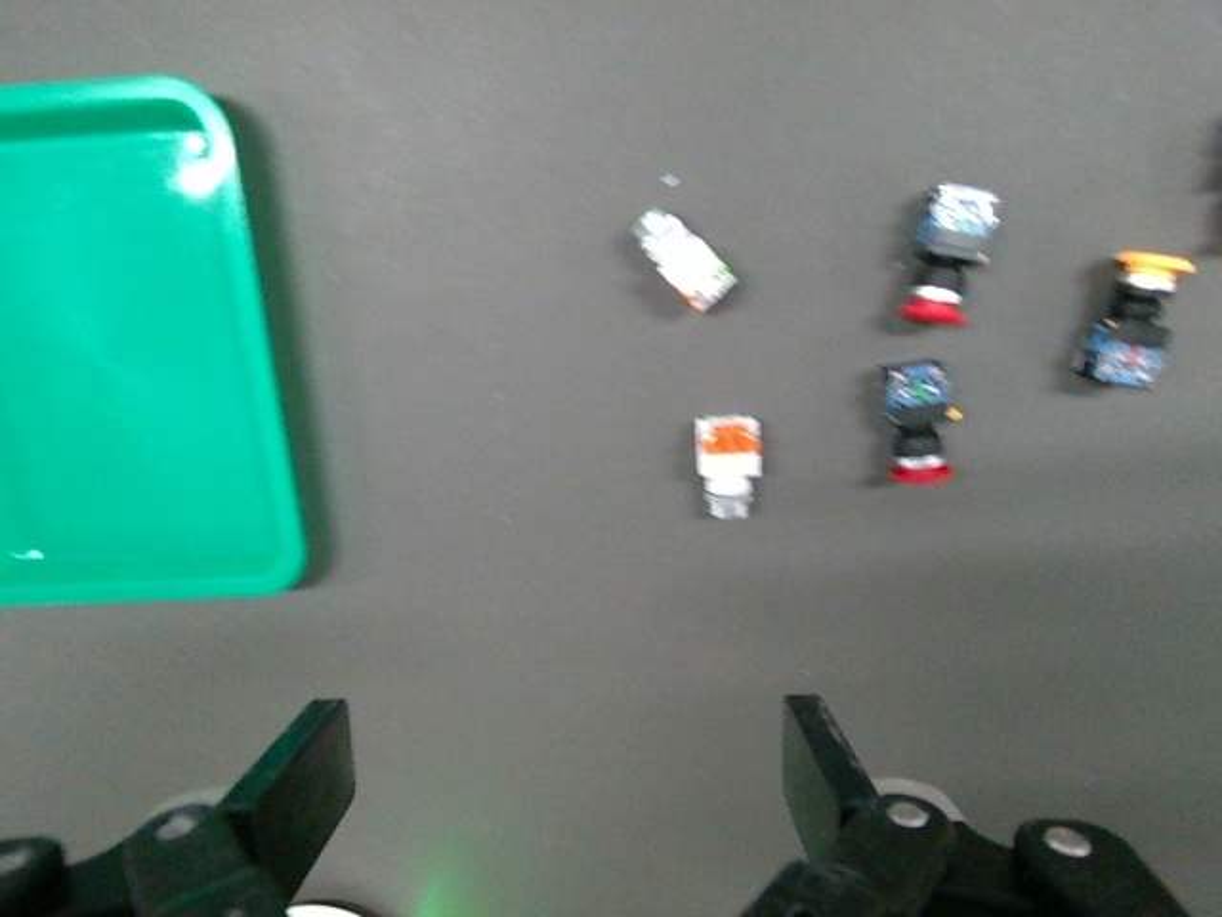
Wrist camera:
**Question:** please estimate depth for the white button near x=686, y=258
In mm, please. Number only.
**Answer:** 436

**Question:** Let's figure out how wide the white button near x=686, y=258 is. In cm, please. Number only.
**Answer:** 3.2

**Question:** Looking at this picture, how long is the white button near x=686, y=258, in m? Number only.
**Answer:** 0.068

